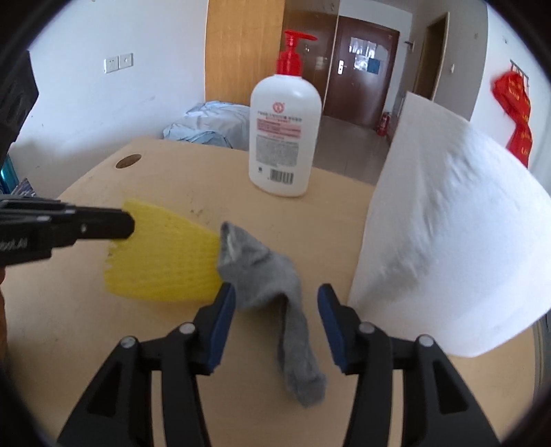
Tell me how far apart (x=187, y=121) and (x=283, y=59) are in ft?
4.105

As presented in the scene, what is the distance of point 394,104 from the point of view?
252.8cm

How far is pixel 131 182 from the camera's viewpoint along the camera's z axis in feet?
0.797

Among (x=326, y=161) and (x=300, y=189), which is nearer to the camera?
(x=300, y=189)

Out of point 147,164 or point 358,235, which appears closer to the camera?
point 358,235

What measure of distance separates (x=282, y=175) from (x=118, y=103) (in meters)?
1.112

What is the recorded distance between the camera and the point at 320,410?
0.094 meters

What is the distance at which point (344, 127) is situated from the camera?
2888 mm

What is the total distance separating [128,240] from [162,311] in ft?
0.198

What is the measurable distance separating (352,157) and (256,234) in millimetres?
2237

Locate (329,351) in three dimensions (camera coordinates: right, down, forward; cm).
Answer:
(3.6, 7.9, 12.3)

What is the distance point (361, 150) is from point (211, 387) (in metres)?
2.701

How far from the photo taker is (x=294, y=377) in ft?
0.336

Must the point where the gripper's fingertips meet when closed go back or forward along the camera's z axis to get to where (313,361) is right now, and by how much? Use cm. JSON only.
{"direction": "back", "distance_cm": 1.8}

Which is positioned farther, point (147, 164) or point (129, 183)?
point (147, 164)

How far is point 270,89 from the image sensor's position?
172 millimetres

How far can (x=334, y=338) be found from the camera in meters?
0.077

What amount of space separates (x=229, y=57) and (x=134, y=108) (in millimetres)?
733

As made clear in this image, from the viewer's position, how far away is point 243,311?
0.456 feet

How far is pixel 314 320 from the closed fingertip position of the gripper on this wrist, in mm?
37

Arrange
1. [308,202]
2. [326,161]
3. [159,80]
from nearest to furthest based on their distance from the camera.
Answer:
[308,202], [159,80], [326,161]

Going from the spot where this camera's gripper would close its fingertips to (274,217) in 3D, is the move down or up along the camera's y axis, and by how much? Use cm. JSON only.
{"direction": "up", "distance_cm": 5.3}

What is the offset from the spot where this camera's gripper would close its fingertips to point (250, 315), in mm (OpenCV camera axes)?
(-19, 21, 10)

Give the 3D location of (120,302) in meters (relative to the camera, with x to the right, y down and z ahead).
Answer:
(-0.126, 0.055, 0.129)

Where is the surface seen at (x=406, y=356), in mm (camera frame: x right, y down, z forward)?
(48, 46, 57)

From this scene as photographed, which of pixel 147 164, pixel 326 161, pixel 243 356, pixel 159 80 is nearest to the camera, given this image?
pixel 243 356

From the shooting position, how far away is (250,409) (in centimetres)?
9.3
